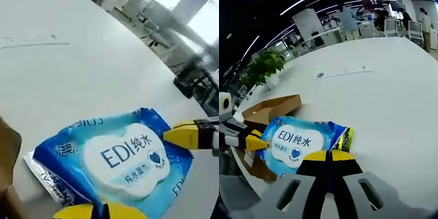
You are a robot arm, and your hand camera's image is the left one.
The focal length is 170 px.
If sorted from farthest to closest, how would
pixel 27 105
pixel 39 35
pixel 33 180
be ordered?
pixel 39 35 > pixel 27 105 > pixel 33 180

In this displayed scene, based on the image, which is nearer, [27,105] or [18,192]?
[18,192]

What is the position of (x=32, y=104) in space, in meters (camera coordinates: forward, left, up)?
(0.254, 0.123, 0.009)

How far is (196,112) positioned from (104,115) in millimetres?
427

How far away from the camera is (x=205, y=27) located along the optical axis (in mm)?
3333

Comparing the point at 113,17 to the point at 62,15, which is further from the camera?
the point at 113,17

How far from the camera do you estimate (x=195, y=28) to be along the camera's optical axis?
3.473 m

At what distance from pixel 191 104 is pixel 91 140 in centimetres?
56.9

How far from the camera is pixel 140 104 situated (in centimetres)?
40.8

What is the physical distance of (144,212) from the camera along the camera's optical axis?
118 mm

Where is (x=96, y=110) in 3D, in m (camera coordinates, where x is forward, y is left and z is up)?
(0.317, 0.024, -0.003)

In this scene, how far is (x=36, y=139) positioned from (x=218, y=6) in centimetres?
462.1

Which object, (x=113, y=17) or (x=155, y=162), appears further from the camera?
(x=113, y=17)

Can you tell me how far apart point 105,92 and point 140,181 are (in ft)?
0.828

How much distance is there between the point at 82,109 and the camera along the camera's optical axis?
0.303 meters

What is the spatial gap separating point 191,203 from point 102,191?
11.36 inches

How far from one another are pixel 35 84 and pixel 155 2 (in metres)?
4.381

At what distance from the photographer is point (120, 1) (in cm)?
368.3

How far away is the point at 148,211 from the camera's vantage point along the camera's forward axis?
12.1cm

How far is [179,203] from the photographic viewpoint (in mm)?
277

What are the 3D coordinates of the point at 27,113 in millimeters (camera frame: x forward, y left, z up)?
(239, 126, -4)

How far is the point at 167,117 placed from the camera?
1.439 feet

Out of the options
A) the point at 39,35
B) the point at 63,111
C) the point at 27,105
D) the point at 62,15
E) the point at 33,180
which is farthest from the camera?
the point at 62,15
